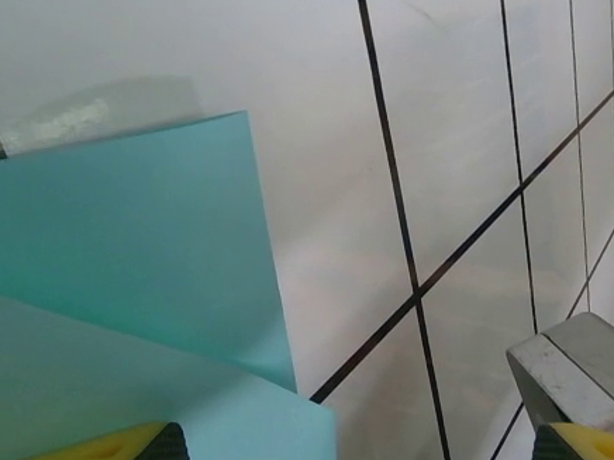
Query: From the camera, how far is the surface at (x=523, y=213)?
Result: It's roughly 25 cm from the lens.
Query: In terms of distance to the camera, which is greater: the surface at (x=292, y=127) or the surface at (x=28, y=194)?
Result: The surface at (x=292, y=127).
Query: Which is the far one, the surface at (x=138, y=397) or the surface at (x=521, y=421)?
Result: The surface at (x=521, y=421) is further away.
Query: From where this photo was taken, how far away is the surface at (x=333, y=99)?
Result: About 14 cm from the camera.
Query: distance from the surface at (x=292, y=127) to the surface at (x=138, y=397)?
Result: approx 7 cm
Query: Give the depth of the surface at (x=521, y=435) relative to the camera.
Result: Maybe 26 cm.
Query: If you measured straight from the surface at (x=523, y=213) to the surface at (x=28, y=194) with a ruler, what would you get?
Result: The distance is about 21 cm.
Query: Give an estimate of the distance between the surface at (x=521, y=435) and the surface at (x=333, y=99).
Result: My estimate is 20 cm.
